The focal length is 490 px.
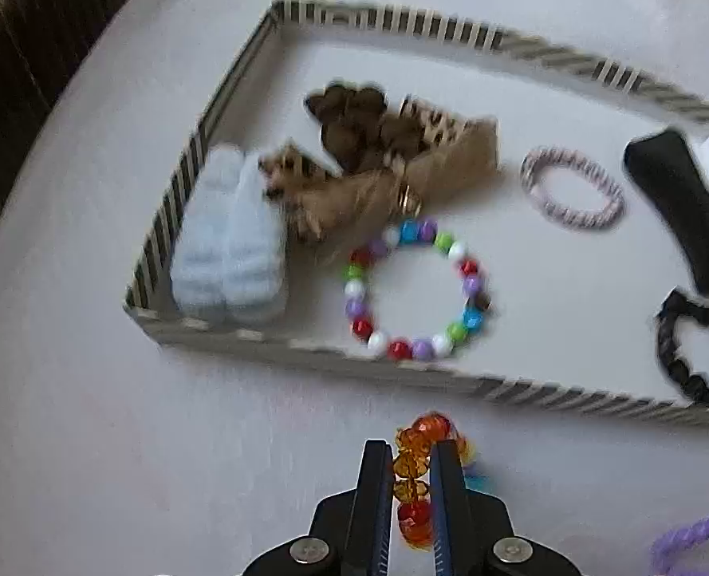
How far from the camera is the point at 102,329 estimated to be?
0.22 m

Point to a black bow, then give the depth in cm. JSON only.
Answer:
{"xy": [692, 217], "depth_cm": 23.0}

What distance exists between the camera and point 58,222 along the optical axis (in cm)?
24.3

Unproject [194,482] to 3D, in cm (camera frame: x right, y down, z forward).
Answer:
(-6.9, 8.0, 18.8)

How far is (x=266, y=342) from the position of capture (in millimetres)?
182

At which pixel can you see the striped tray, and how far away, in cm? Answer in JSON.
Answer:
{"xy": [573, 392], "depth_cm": 17.4}

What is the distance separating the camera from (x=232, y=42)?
30.5 centimetres

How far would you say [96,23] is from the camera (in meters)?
0.42

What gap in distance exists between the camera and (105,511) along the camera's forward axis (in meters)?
0.18

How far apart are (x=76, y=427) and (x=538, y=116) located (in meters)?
0.32

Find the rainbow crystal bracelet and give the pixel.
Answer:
(413, 472)

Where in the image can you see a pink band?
(573, 189)

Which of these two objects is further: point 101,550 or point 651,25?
point 651,25

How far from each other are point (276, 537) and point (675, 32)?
44.8 cm

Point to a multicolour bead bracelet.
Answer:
[417,297]

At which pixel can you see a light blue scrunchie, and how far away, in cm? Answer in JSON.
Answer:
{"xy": [230, 241], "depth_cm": 19.5}

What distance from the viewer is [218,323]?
204 mm

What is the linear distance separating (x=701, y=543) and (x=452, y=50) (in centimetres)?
32.7

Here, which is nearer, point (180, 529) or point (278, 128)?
point (180, 529)

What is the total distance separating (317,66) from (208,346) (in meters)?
0.20

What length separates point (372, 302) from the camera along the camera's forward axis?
225mm

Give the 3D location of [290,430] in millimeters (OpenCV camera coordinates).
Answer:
(-28, 59, 200)

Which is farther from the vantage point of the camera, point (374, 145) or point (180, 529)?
point (374, 145)
